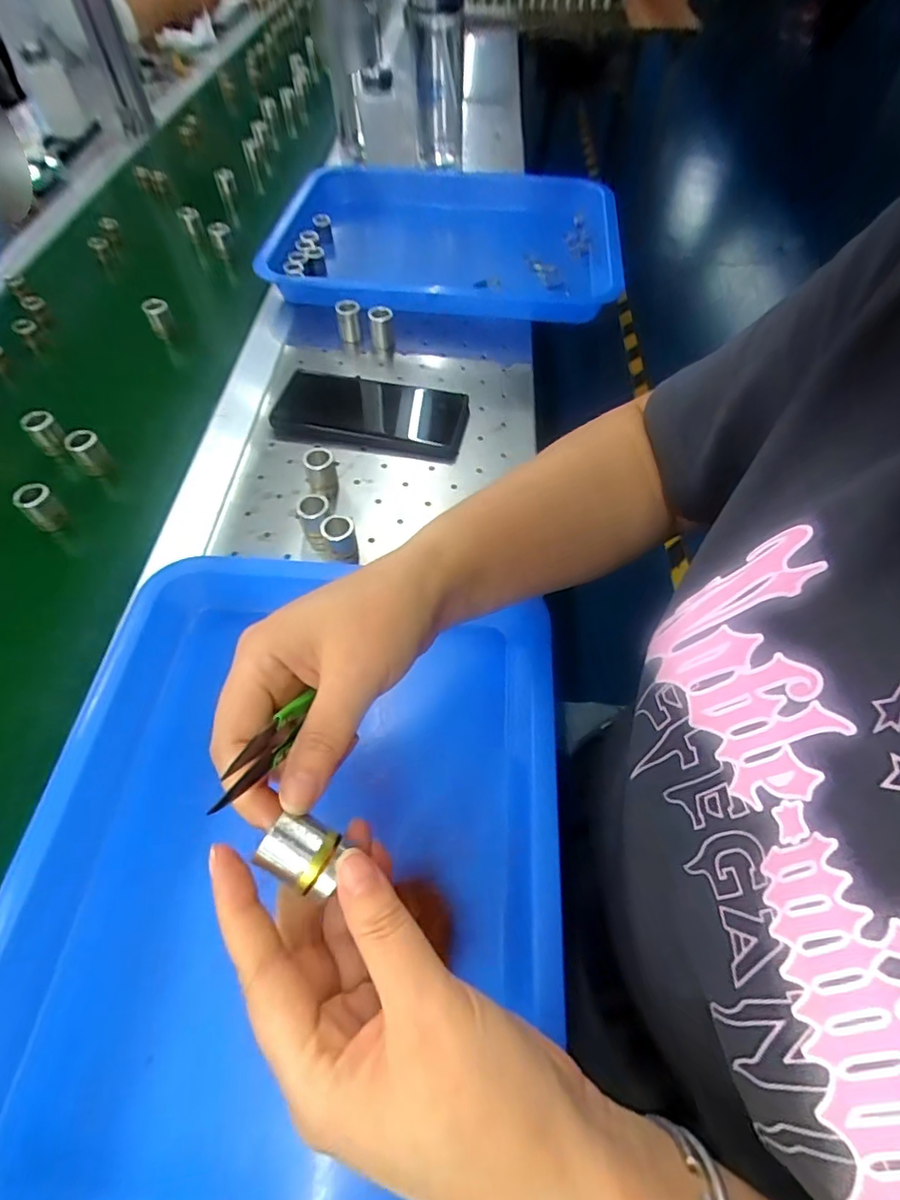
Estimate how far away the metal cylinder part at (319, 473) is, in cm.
44.3
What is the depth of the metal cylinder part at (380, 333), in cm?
56.2
